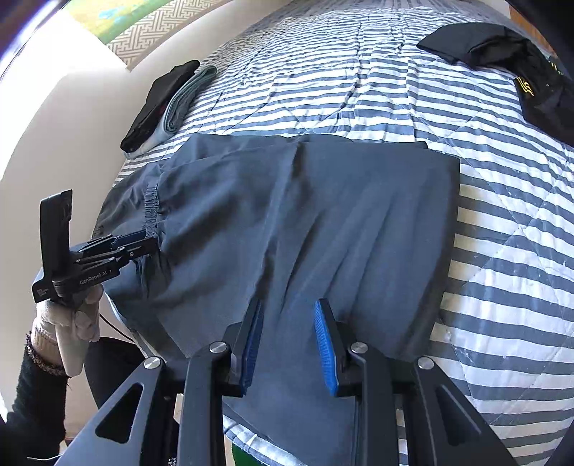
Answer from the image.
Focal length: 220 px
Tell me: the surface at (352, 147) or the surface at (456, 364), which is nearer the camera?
surface at (456, 364)
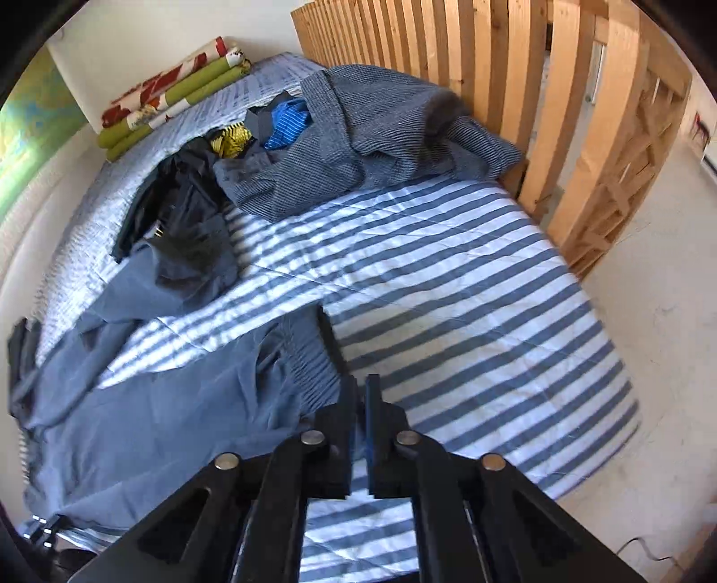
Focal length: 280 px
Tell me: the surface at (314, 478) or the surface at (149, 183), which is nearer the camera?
surface at (314, 478)
